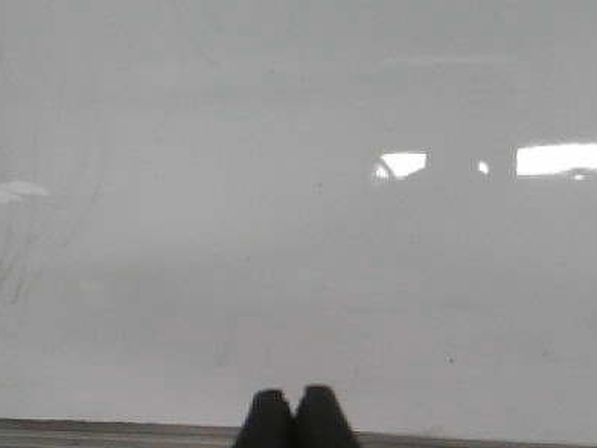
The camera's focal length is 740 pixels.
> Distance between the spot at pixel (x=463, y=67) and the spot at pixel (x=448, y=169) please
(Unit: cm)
Somewhere around 2.4 centimeters.
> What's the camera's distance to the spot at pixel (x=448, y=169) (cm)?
18.3 centimeters.
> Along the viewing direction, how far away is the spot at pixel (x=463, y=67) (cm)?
Depth: 17.8 centimeters.
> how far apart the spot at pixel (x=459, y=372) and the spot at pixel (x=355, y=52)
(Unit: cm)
Just about 8.5 centimeters.
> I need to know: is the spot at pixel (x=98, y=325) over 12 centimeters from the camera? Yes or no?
Yes
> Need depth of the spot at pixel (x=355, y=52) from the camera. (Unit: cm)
Its depth is about 18.3 centimeters.
